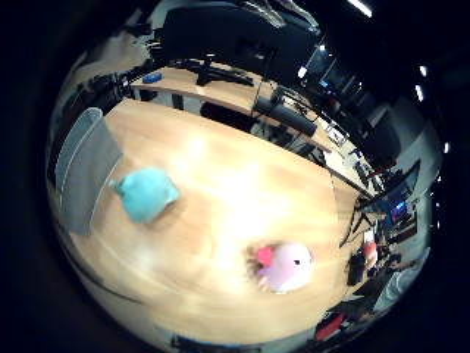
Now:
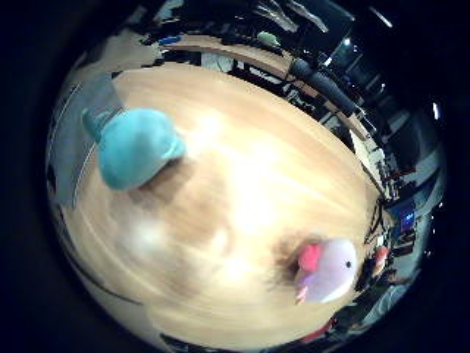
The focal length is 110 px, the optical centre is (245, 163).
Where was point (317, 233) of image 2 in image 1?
[281, 240]
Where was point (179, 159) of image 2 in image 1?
[176, 200]
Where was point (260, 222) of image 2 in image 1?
[232, 236]
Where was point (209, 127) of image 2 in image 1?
[191, 172]
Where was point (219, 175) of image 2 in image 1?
[202, 207]
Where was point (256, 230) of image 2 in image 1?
[230, 241]
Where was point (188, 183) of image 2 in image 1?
[183, 214]
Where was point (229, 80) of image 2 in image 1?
[205, 123]
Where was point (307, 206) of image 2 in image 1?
[269, 221]
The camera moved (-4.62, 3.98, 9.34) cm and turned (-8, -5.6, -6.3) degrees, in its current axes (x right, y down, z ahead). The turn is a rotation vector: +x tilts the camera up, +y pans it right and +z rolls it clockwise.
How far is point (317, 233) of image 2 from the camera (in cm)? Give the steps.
Same point in image 1: (281, 240)
Lens distortion: too large to triangulate
Estimated depth ≈ 17.5 cm
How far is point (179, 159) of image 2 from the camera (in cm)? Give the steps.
Same point in image 1: (176, 200)
Lens distortion: too large to triangulate
Estimated depth ≈ 16.4 cm
